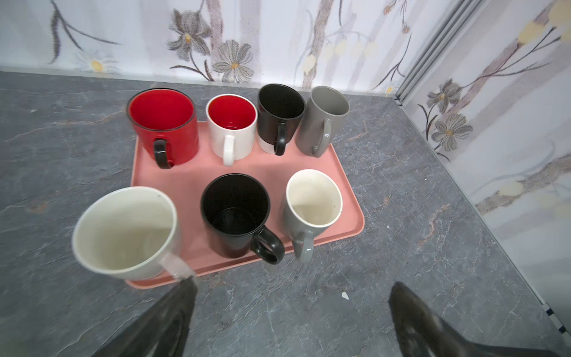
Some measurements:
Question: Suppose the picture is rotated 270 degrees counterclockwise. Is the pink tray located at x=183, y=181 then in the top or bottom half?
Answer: top

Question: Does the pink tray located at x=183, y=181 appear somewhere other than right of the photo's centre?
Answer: yes

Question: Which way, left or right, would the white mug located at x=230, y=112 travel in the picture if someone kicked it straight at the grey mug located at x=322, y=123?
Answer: right

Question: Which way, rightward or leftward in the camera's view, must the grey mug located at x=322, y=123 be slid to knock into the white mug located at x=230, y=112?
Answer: leftward

